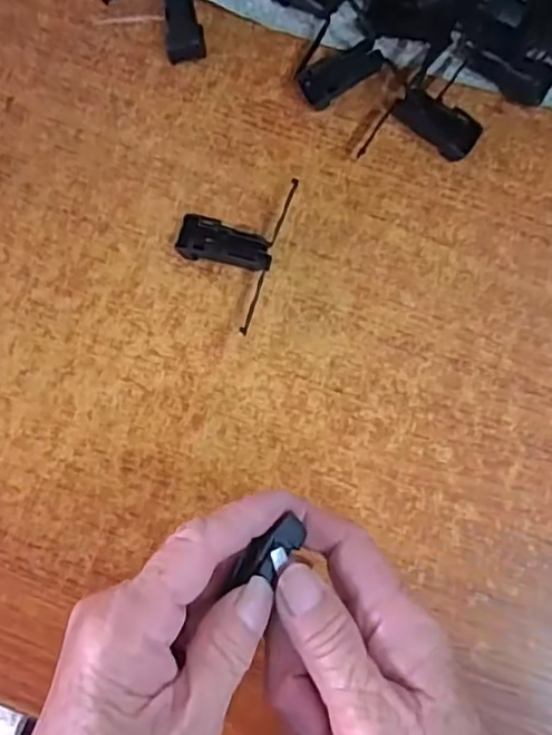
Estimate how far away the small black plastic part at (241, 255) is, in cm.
33.8
